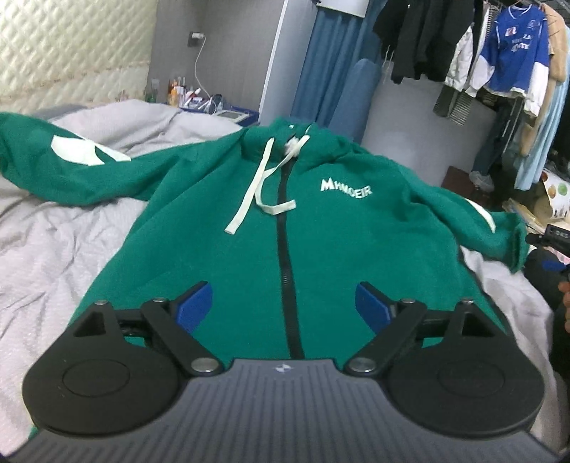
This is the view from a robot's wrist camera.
the spot at pixel <390, 80> distance from viewpoint:
1.73m.
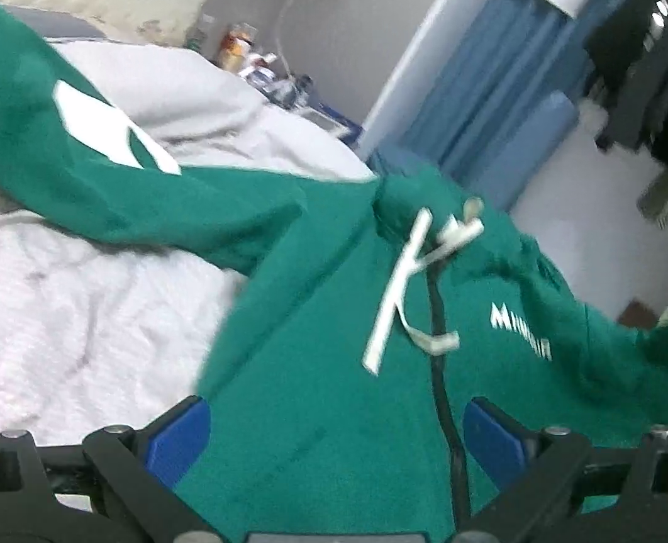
the spot at pixel <90, 373> distance from viewpoint:
0.26m.
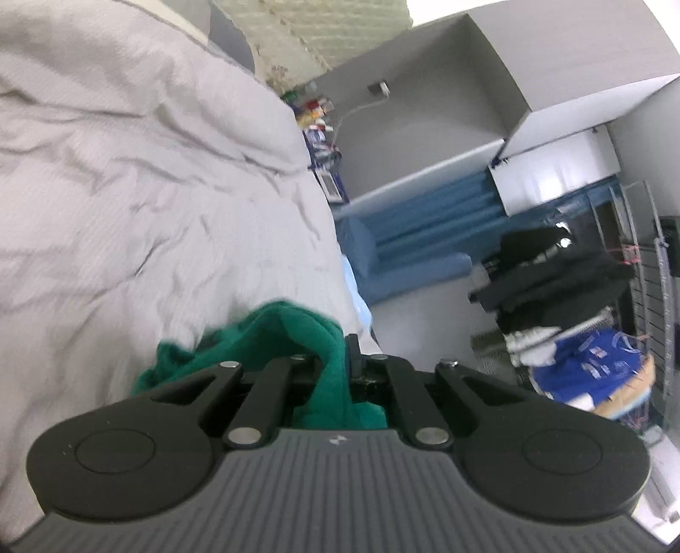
the spot at pixel <142, 289> distance from viewpoint:
0.30m.
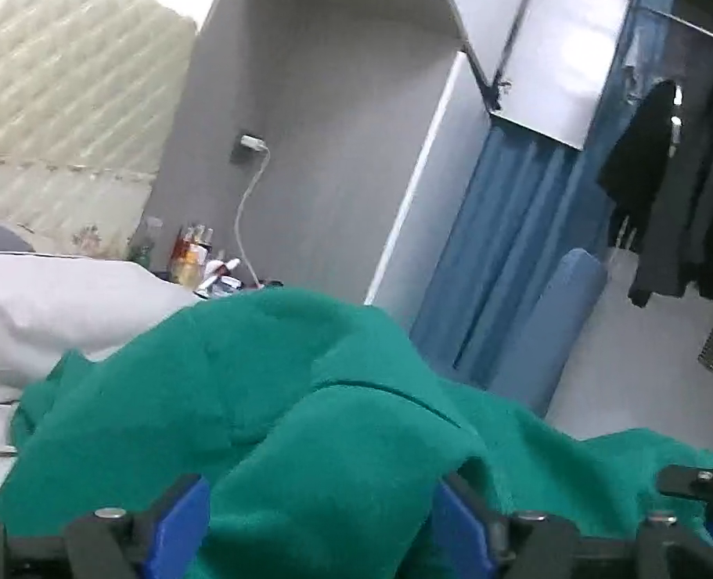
the spot at pixel <634, 207> distance from viewpoint:
1.66m.
